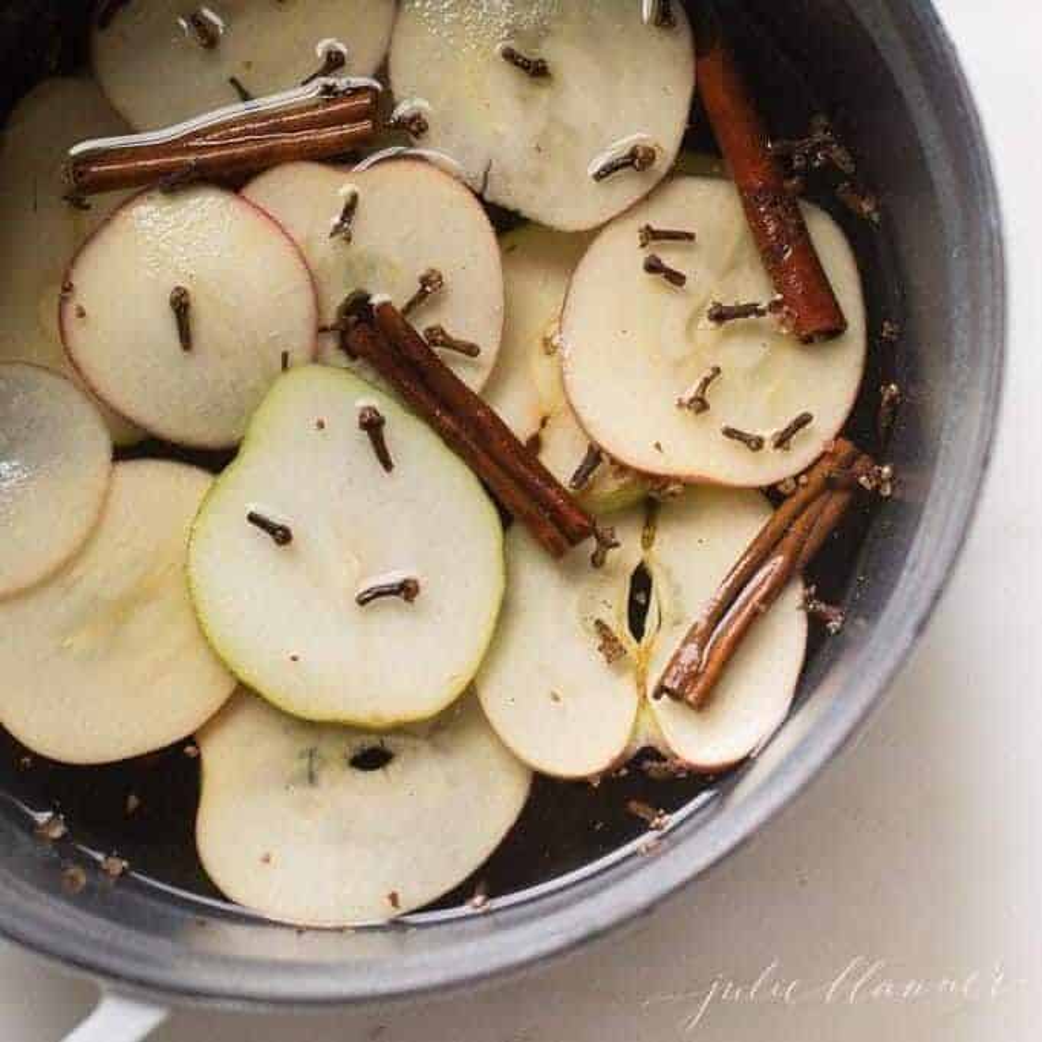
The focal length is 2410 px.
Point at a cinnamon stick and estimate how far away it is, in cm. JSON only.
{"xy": [765, 196], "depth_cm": 53.5}
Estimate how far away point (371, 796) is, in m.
0.533
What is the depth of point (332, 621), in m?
0.529
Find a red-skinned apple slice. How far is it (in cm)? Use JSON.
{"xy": [611, 677], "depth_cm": 53.0}
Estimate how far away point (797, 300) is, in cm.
53.2
